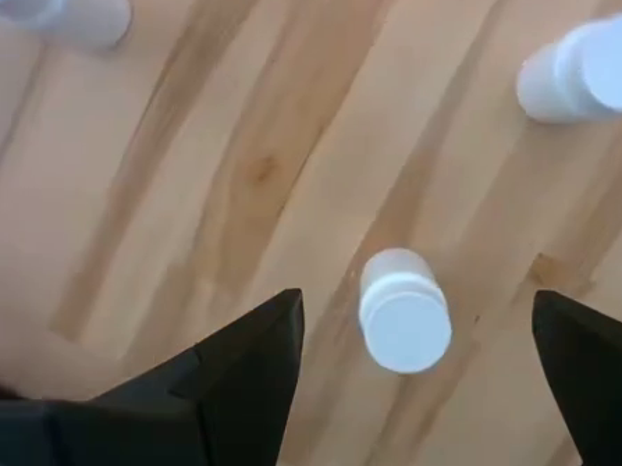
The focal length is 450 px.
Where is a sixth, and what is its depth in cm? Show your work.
Location: (405, 312)
Edges: (358, 310), (448, 310)
Size in pixels = 448 − 358 = 90 px
True size ≈ 4.2 cm
Depth = focal length × true size ÷ size in pixels = 450 × 4.2 ÷ 90 = 21.0 cm
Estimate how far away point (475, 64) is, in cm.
26.0
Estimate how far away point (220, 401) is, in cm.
6.3
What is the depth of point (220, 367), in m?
0.067
